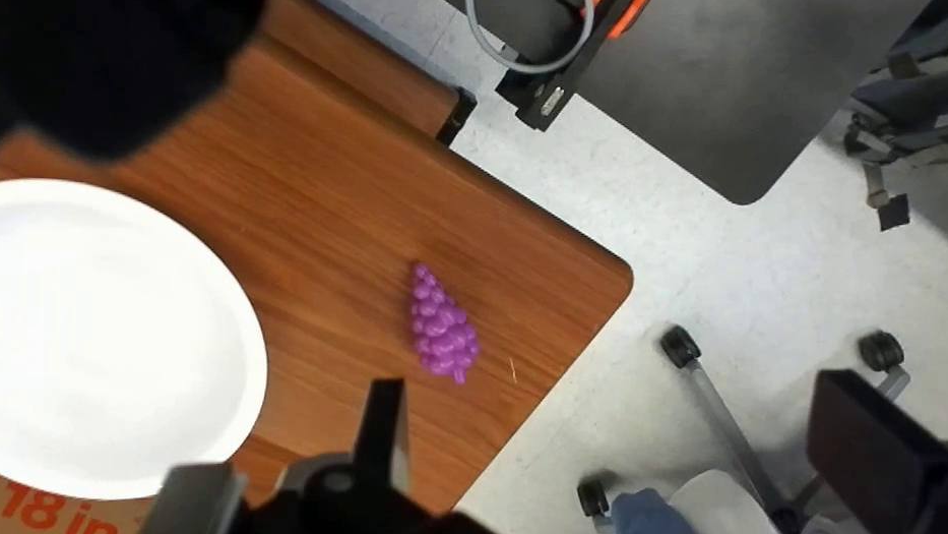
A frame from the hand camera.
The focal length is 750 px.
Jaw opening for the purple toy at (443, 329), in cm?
Around 3.7 cm across.

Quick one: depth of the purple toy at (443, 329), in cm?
It's 47.5 cm away.

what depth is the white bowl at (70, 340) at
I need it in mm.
Roughly 486 mm from the viewpoint.

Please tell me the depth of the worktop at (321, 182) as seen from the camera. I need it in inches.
18.1 in or so.

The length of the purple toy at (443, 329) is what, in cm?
Probably 6.7 cm.

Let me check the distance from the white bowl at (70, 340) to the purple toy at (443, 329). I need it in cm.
approx 24.4 cm

